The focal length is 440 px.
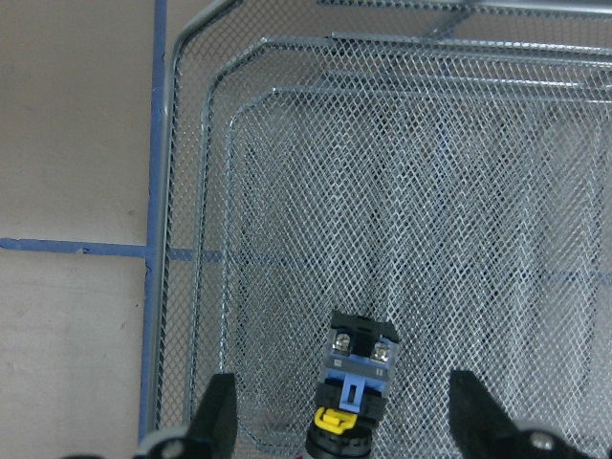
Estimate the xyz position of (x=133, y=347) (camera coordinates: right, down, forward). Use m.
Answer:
(-0.149, 0.101, 0.380)

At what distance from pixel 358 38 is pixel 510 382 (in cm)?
28.8

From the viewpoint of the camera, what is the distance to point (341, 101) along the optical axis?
350mm

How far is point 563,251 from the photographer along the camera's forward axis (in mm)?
351

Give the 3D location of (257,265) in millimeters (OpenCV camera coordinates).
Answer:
(-41, 29, 362)

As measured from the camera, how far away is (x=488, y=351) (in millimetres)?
353

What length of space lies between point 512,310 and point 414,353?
3.35 inches

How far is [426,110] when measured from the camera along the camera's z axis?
34.6 cm

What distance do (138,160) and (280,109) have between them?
127mm

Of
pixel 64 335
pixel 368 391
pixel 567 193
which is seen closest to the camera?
pixel 368 391

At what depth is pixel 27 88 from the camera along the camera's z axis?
37.0 cm

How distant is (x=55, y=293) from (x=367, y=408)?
1.010 feet

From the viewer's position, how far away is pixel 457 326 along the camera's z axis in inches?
13.89

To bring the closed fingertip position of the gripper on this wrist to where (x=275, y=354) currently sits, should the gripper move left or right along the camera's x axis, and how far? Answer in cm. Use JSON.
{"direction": "left", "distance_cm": 3.8}

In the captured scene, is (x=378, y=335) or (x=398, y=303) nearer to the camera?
(x=378, y=335)

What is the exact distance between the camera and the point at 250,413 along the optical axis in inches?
14.31

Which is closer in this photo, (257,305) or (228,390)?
(228,390)

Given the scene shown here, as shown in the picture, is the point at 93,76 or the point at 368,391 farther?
the point at 93,76

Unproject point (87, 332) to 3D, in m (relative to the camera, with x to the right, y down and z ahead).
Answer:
(-0.188, 0.088, 0.379)

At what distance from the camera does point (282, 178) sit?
0.357 meters

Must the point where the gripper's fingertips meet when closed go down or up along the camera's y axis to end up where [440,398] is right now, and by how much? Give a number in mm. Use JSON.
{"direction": "down", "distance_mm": 75}

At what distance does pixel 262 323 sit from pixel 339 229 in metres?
0.099

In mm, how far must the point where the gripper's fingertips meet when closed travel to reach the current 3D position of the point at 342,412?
33

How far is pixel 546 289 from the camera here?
35.2cm

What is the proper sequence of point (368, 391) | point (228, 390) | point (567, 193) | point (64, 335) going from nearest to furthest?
point (228, 390) < point (368, 391) < point (567, 193) < point (64, 335)

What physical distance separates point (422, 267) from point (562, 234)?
11.3cm

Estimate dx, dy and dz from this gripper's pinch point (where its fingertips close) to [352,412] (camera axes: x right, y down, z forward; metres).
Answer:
(0.007, 0.019, 0.025)
